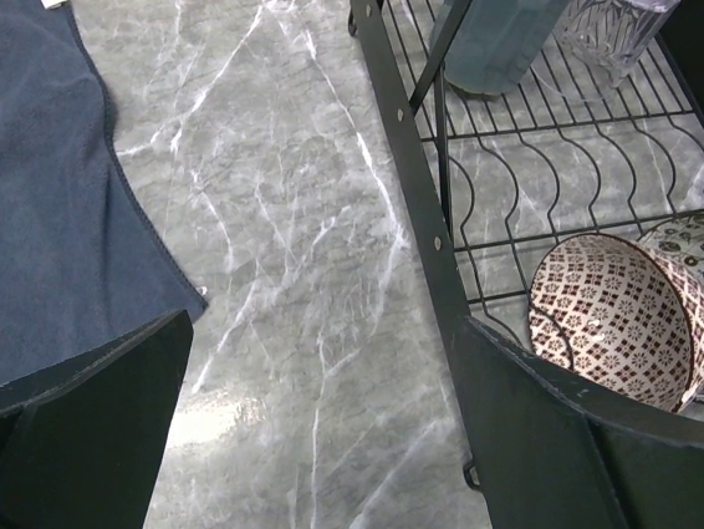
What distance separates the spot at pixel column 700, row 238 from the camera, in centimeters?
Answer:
Its depth is about 31.9 centimeters.
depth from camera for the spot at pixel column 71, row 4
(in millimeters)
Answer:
The spot at pixel column 71, row 4 sits about 390 millimeters away.
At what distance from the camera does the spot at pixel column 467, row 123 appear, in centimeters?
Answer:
40.2 centimeters.
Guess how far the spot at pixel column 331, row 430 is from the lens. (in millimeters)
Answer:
Somewhere near 307 millimeters.
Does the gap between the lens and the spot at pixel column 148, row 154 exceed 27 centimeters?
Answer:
Yes
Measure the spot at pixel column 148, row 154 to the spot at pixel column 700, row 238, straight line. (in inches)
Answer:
I'd say 15.1 inches.
